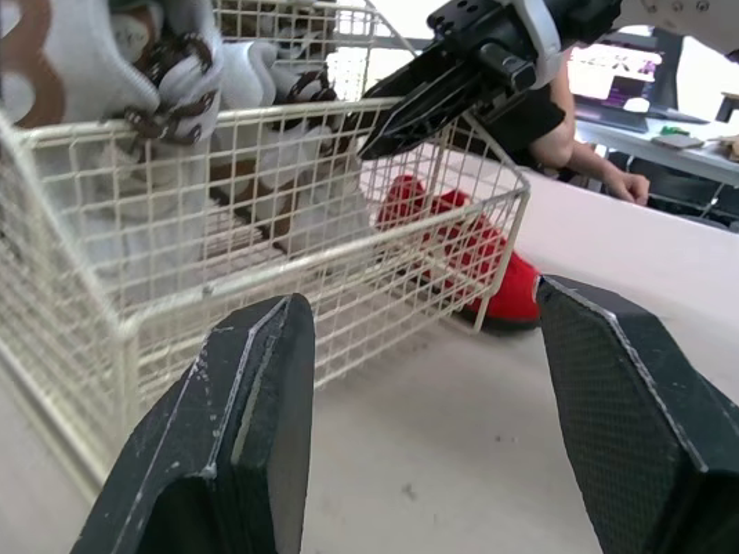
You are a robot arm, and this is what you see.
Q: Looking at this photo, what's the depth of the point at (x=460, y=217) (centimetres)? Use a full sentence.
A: The distance between the lens and the point at (x=460, y=217) is 29.5 centimeters.
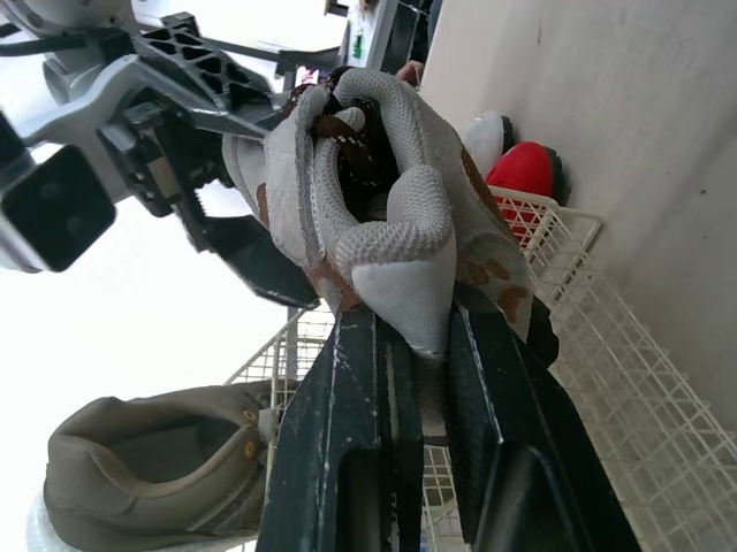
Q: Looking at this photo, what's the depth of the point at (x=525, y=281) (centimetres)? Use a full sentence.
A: The distance between the lens and the point at (x=525, y=281) is 11.0 centimeters.
